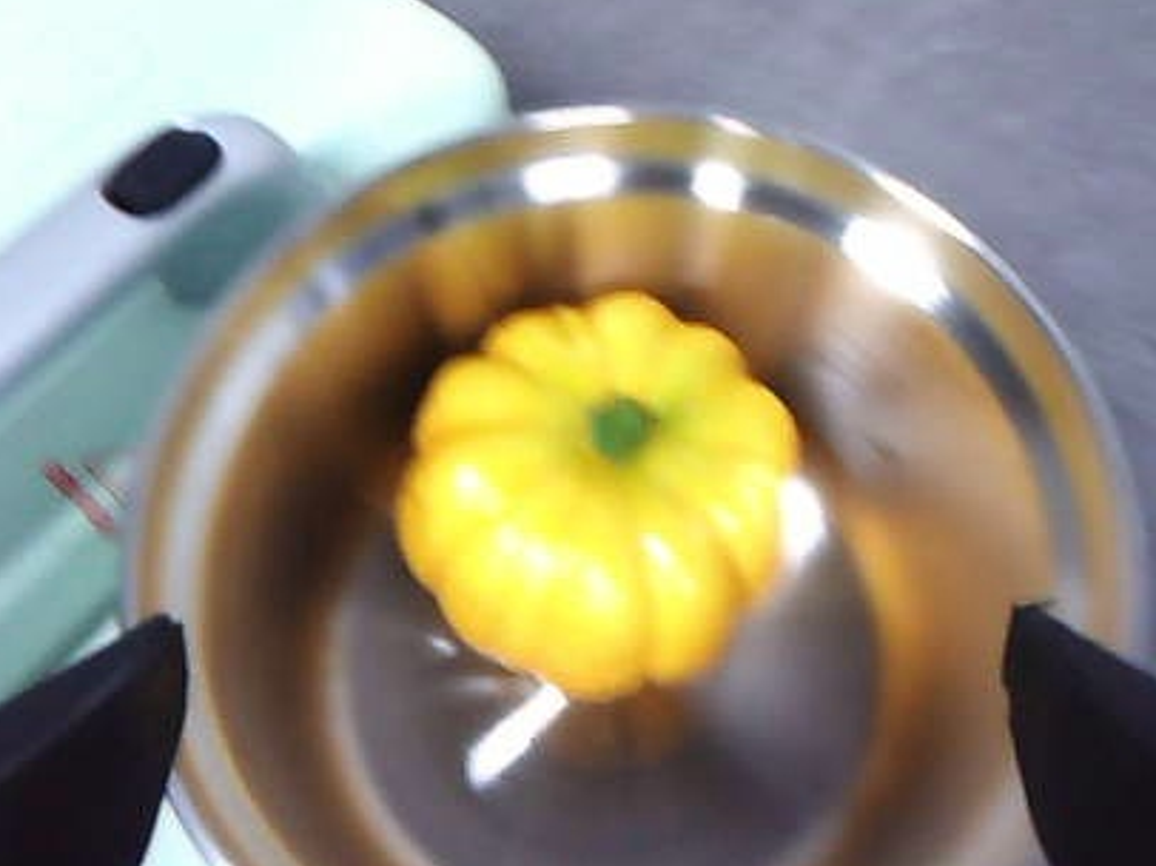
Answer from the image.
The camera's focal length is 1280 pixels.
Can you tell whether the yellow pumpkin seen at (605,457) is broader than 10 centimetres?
nope
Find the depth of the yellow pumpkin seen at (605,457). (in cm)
Roughly 24.1 centimetres.
